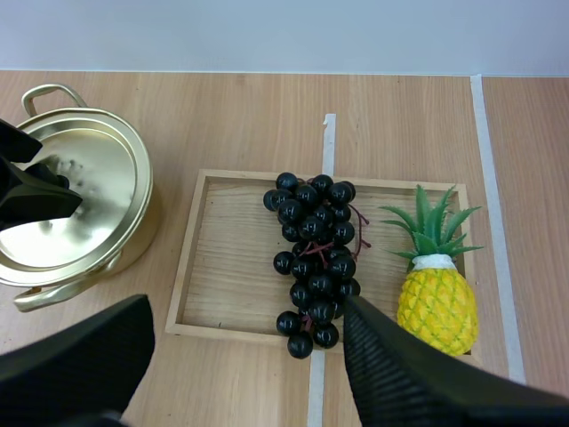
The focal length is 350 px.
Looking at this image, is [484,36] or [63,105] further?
[63,105]

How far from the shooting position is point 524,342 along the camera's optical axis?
291 millimetres

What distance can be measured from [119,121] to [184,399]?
25.7 centimetres

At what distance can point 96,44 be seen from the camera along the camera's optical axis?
1.326 ft

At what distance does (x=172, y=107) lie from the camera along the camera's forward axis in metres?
0.41

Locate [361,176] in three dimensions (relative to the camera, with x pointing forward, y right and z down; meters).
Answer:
(0.360, 0.078, -0.042)

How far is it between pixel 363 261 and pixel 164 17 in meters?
0.33

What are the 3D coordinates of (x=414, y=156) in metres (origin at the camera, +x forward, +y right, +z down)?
(0.364, 0.135, -0.064)

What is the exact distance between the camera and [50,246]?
28.1cm

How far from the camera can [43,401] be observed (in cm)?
6.7

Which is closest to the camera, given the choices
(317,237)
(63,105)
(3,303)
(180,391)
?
(317,237)

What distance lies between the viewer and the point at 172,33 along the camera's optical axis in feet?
1.25

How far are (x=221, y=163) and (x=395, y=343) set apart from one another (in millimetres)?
328

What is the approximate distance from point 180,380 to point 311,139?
27.2cm

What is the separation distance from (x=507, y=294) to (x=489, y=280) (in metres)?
0.02

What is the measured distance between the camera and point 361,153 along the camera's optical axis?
1.213 ft

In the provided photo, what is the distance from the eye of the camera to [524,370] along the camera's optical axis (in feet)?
0.93

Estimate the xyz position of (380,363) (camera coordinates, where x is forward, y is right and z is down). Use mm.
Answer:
(83, 23, 36)

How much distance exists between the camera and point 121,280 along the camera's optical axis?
0.34 meters

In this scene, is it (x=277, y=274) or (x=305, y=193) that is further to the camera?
(x=277, y=274)

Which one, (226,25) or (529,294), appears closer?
(529,294)

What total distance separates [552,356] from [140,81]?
1.704 feet

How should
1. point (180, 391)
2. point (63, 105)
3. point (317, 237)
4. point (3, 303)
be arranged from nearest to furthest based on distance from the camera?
point (317, 237), point (180, 391), point (3, 303), point (63, 105)
